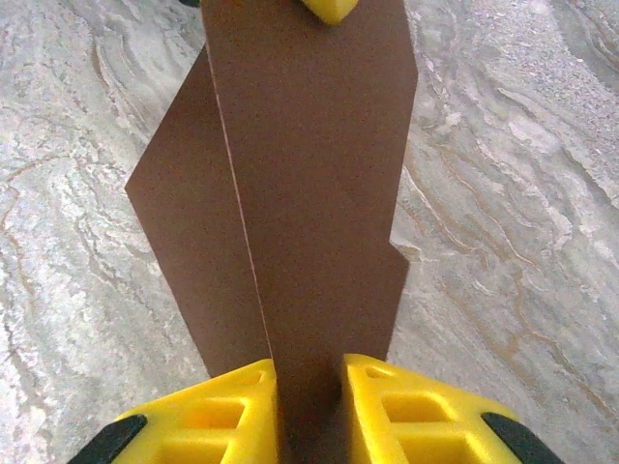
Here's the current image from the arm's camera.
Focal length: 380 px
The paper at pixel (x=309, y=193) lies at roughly 8.6 cm from the camera.
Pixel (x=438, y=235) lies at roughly 14.1 cm from the camera.
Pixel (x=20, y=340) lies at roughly 10.8 cm from the camera.
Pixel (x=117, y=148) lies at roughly 13.8 cm from the camera.
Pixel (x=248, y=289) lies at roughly 12.0 cm from the camera.
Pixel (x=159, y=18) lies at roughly 16.6 cm from the camera.
